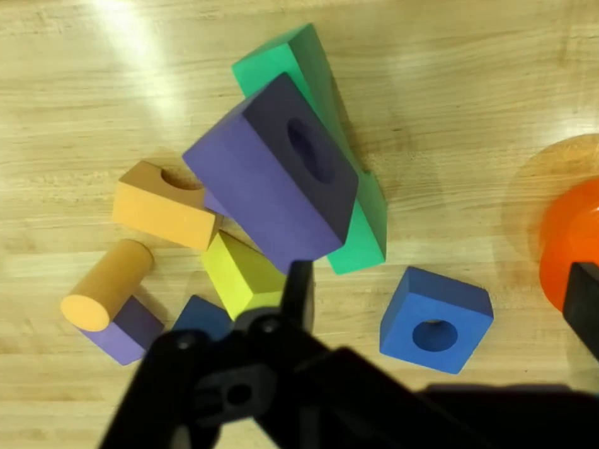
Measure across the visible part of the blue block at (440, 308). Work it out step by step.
Real size ≈ 8.4 cm
Edges: (422, 365), (450, 278)
Size in the image = √((450 - 422)² + (365 - 278)²) = 91 px
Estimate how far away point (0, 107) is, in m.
0.36
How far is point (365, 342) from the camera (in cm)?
46.0
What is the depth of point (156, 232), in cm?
36.0
